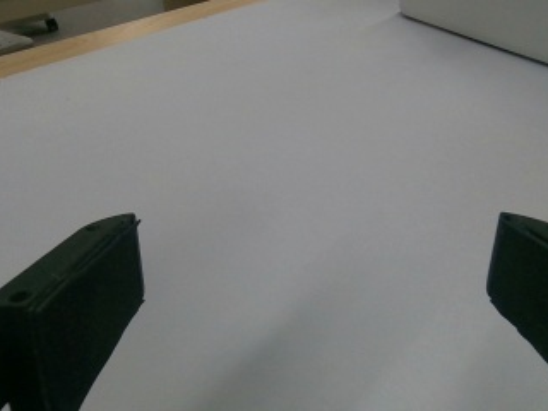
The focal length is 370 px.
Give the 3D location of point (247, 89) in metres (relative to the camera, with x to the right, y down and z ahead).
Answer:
(-0.022, -0.094, 0.302)

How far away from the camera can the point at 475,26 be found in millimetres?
363

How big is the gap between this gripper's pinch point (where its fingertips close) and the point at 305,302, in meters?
0.068

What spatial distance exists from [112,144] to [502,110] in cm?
29.1

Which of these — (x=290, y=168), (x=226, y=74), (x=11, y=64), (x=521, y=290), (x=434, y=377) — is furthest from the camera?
(x=11, y=64)

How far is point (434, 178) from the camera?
0.231 metres

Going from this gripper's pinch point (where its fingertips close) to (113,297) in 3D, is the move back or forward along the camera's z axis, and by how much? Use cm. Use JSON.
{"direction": "back", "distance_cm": 3.6}

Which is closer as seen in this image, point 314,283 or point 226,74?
point 314,283

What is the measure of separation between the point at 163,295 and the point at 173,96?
17.7 cm

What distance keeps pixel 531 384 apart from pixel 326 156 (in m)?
0.158

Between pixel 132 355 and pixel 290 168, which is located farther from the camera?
pixel 290 168

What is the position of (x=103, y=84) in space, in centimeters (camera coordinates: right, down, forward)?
(-14.0, -9.9, 30.4)

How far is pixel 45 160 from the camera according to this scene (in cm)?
23.8

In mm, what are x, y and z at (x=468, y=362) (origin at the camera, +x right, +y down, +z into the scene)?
(81, 65, 153)

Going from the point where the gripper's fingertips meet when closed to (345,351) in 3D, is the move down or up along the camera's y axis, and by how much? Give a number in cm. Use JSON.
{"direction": "down", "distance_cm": 5.4}

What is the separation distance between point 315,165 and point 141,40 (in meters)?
0.243

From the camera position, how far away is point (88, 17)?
1875 mm

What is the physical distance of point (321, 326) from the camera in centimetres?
16.3

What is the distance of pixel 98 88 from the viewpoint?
300 millimetres

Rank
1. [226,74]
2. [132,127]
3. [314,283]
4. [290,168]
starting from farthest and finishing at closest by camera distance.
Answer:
[226,74]
[132,127]
[290,168]
[314,283]

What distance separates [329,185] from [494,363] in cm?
12.1

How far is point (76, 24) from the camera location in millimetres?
1820

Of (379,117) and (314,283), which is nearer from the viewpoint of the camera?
(314,283)

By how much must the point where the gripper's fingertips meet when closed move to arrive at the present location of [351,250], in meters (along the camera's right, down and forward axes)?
(0.030, 0.016, 0.078)

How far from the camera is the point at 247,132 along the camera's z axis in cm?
26.2

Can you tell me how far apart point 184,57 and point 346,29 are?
173 mm

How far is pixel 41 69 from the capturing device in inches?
12.65
